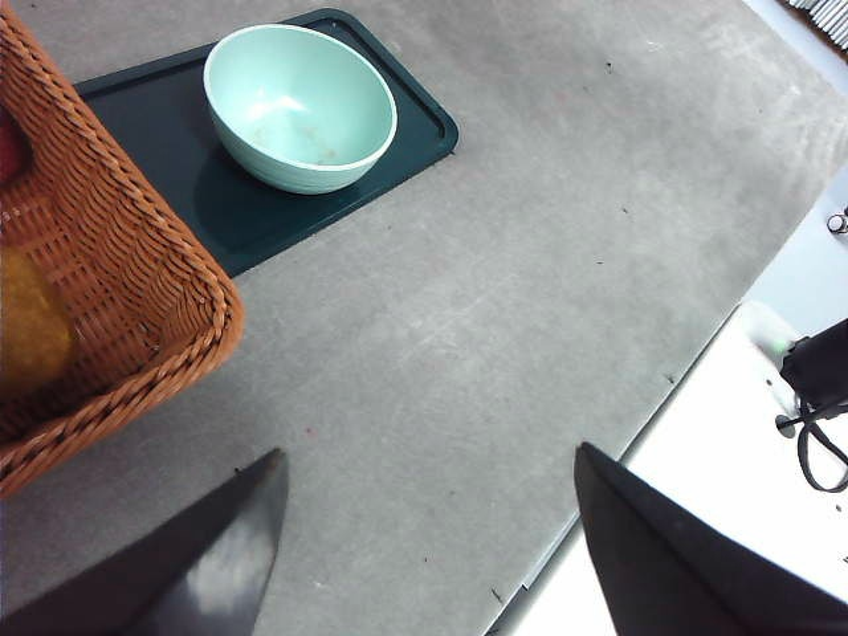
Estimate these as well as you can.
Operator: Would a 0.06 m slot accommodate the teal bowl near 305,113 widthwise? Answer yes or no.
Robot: No
